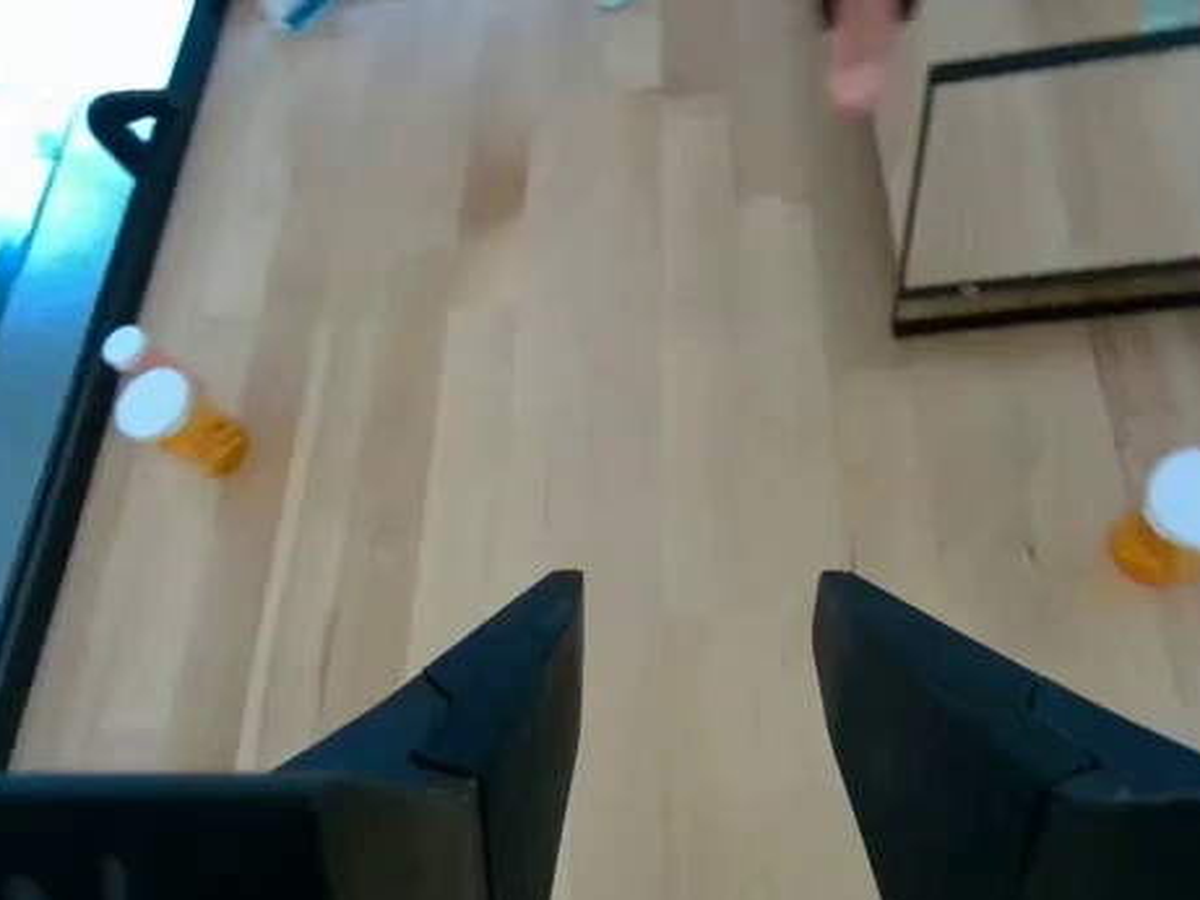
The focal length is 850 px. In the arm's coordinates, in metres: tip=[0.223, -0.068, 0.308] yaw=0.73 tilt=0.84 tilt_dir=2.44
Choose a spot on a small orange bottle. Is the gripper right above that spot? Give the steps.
Small orange bottle: pixel (1196, 524)
Going straight down, the gripper lands at: (754, 835)
Error right in the picture ≈ 0.191 m
Error up in the picture ≈ 0.110 m
Picture right, in the arm's axes = (cos(yaw), sin(yaw)) = (cos(0.73), sin(0.73)) = (0.745, 0.667)
Picture up, in the arm's axes = (-sin(yaw), cos(yaw)) = (-0.667, 0.745)
Move = error right × picture right + error up × picture up = 0.191 × (0.745, 0.667) + 0.110 × (-0.667, 0.745) = (0.069, 0.209) m
Goal = tip + move = (0.223, -0.068) + (0.069, 0.209) = (0.292, 0.141) m
Length of the move = √(0.069² + 0.209²) = 0.220 m
Lined up (within 0.02 m)? 0.220 ≥ 0.02, so no
